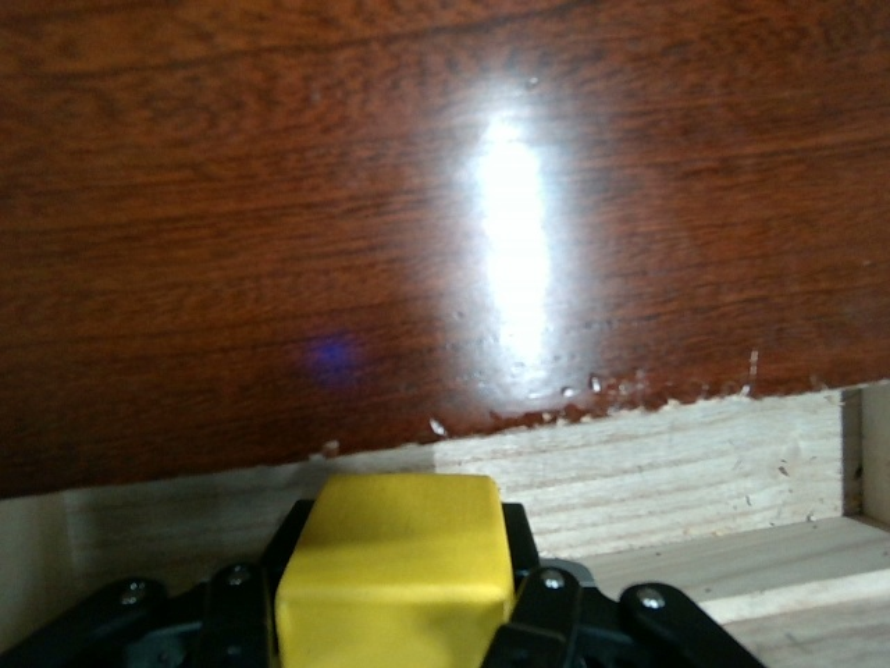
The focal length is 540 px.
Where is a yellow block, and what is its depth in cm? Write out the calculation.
Location: (397, 581)
Edge pixels: (285, 571), (511, 571)
Size in the image = 511 − 285 = 226 px
Real size ≈ 4.8 cm
Depth = focal length × real size / size in the image = 540 × 4.8 / 226 = 11.5 cm
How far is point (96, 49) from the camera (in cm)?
9.3
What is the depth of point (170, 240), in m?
0.096
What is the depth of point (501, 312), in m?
0.106
